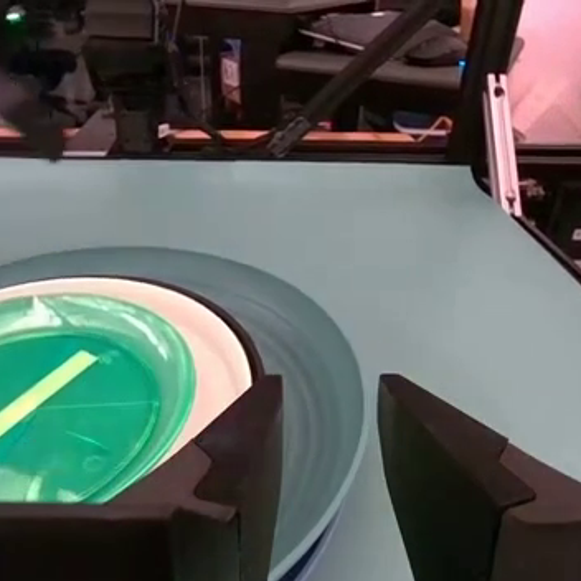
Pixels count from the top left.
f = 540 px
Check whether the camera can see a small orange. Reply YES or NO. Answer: NO
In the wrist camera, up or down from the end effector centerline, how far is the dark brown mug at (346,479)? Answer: I can't find the dark brown mug in this picture.
